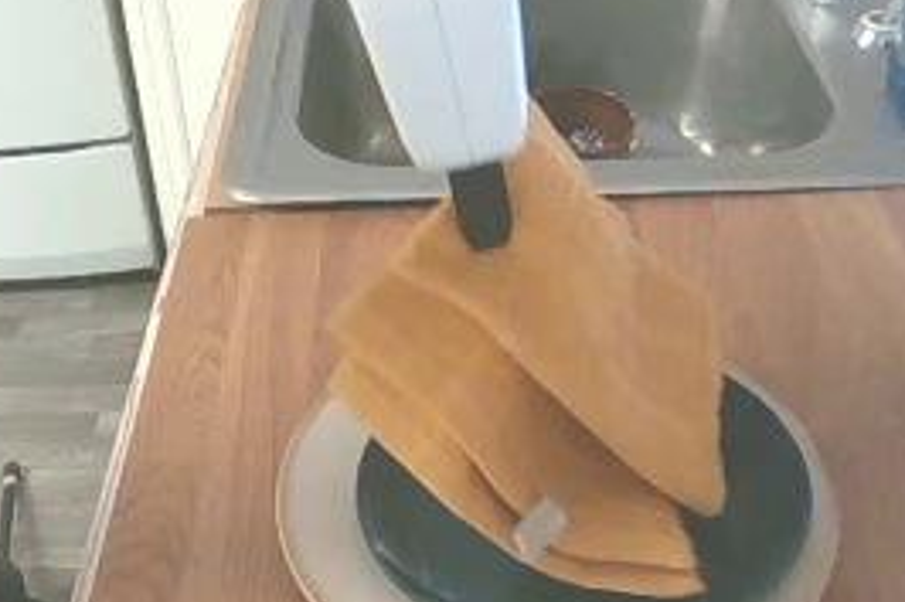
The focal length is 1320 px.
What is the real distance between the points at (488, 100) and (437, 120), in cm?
1.6
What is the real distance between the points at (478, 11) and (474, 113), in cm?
3.2
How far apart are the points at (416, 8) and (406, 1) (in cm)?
0.4
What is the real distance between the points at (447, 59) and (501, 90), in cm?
2.0
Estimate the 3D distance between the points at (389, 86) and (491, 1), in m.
0.039
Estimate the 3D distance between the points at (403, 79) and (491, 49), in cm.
2.7
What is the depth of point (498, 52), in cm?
38.6
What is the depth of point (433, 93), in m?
0.393
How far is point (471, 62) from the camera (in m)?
0.387
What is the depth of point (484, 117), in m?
0.396
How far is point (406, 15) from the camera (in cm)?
38.2
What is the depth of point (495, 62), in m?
0.387
